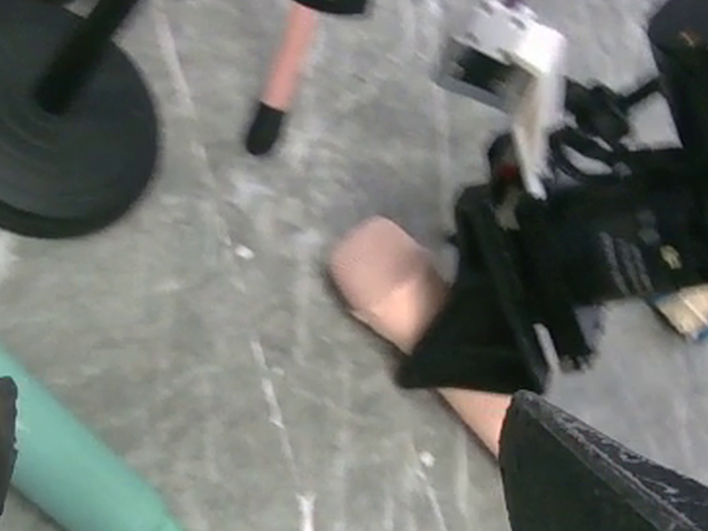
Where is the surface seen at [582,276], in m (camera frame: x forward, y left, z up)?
(0.360, -0.095, -0.005)

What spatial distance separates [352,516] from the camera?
0.392 metres

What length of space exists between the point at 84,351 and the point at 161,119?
0.132 meters

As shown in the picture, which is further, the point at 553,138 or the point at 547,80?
the point at 553,138

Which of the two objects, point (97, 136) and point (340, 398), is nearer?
point (97, 136)

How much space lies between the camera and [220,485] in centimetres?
35.4

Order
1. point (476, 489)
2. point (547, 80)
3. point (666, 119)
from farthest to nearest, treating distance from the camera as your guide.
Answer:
point (666, 119)
point (476, 489)
point (547, 80)

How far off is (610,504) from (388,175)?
16.26 inches

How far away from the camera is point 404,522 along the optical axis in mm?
410

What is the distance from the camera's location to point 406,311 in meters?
0.417

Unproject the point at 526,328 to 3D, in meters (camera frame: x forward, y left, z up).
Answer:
(0.371, -0.074, -0.028)

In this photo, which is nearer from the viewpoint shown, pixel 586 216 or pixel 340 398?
pixel 586 216

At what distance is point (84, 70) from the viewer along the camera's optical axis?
33.1 cm

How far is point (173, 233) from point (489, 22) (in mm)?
168

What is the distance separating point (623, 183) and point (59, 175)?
0.769 feet

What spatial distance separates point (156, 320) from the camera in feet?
1.201

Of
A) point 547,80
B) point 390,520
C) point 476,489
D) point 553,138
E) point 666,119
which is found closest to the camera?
point 547,80

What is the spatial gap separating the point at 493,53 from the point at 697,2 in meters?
0.076

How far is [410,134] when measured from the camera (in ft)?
1.744

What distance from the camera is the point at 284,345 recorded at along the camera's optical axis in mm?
406

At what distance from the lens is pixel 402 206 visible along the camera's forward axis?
1.645ft

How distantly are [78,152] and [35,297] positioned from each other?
66 millimetres

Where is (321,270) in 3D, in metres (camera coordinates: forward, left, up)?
(0.440, 0.018, -0.003)
